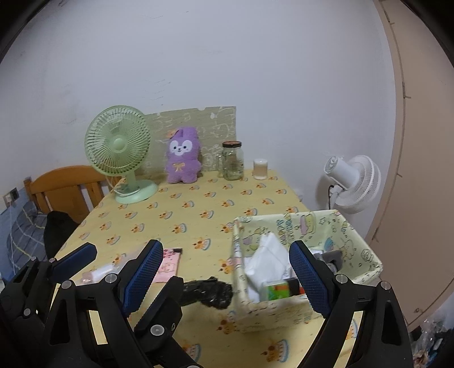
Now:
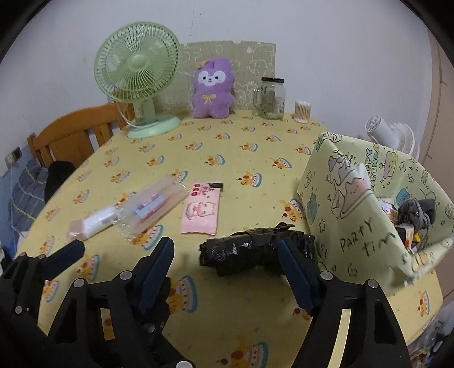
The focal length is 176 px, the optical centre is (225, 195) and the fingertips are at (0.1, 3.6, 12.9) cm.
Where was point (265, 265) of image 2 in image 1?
[200, 301]
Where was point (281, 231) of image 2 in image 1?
[208, 282]
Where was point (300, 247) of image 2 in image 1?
[218, 292]
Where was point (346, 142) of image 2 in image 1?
[255, 221]
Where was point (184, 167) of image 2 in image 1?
[158, 235]
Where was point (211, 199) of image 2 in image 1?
[173, 261]
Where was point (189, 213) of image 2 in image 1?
[159, 270]
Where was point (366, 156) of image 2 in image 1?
[277, 225]
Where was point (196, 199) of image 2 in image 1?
[164, 260]
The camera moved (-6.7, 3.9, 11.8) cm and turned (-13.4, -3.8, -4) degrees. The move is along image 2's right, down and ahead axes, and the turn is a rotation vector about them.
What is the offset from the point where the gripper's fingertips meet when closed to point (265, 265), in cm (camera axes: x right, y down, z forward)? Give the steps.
Match in image 1: (200, 301)
Lens distortion: too large to triangulate
Depth: about 14.5 cm
Right of the camera: about 3.6 cm
Down from the camera: about 6.3 cm
From the fingertips = (right, down, depth) - fingertips = (3.6, 6.3, 14.5) - (0.1, 3.6, 12.9) = (3.5, 2.7, 1.6) cm
Would closing now pinch that exact spot? no
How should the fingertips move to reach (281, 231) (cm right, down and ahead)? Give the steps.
Match in image 1: (208, 282)
Lens distortion: too large to triangulate
Depth: about 15.0 cm
Right of the camera: about 5.0 cm
Down from the camera: about 3.3 cm
From the fingertips = (right, down, depth) - fingertips = (5.0, 3.3, 15.0) - (0.1, 3.6, 12.9) = (4.9, -0.3, 2.1) cm
Would closing now pinch that exact spot? no
